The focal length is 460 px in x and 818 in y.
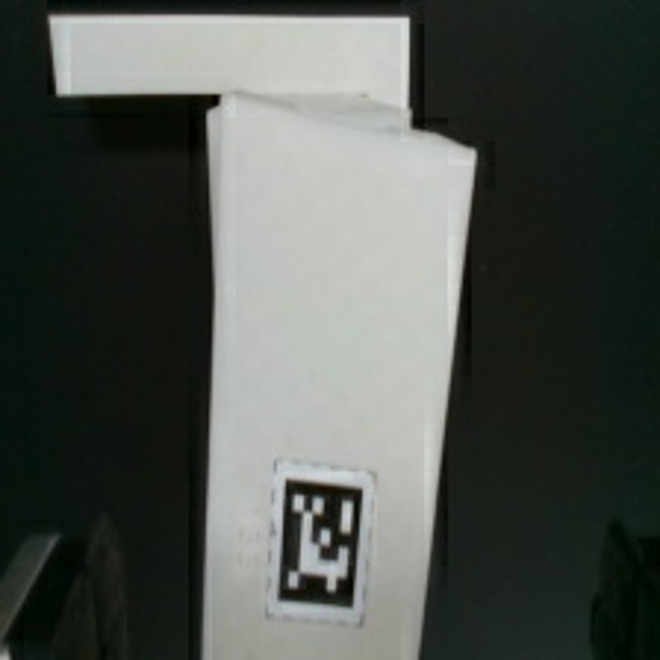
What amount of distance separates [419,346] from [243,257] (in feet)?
0.144

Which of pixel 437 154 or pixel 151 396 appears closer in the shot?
pixel 437 154

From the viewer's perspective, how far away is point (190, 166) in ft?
0.852

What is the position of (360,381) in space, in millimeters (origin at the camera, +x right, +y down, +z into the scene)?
(6, 8, 114)

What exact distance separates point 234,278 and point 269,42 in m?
0.144

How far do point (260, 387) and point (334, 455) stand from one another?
0.021 m

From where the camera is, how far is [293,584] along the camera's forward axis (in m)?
0.121

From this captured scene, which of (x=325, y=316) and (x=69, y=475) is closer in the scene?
(x=325, y=316)

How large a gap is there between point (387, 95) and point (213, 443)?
0.160m

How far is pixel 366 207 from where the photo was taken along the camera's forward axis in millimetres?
107

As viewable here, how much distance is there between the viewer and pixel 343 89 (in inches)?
9.27

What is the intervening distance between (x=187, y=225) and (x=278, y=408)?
0.172 meters

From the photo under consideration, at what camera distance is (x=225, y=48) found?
22.9 cm

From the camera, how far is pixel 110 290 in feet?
0.880

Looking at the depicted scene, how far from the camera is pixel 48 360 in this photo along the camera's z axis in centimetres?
27.1

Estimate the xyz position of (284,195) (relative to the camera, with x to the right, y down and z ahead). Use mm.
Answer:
(-11, -16, 105)

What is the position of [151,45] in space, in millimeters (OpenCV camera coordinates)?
(-89, -76, 226)

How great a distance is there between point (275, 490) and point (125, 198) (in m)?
0.188

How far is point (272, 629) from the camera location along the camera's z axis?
0.403ft

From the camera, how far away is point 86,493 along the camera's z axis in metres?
0.284
